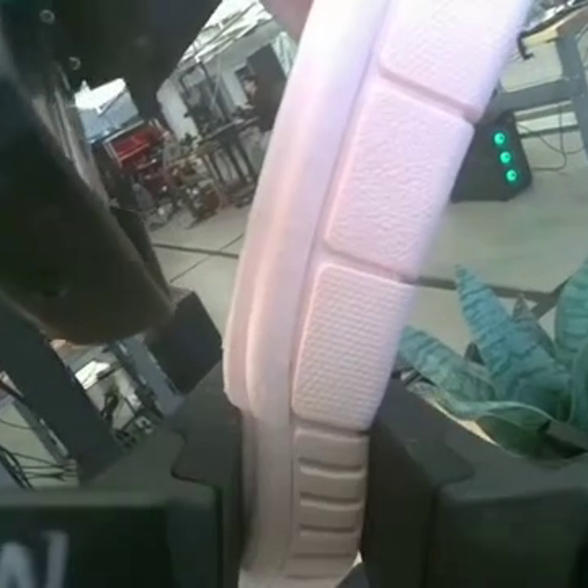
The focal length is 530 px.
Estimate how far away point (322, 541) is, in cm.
8.5
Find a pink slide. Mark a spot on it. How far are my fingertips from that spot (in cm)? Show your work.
Where the fingertips would meet: pixel (298, 381), depth ≈ 10.9 cm
Pink slide: pixel (402, 57), depth ≈ 6.7 cm
Forward = object depth - fingertip depth = 6.7 - 10.9 = -4.2 cm
Right of the fingertips ≈ 0.9 cm
Down from the fingertips ≈ -4.9 cm
Distance = √(forward² + right² + down²) = √((-4.2)² + 0.9² + (-4.9)²) = 6.5 cm
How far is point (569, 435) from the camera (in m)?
0.277
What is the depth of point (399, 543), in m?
0.072
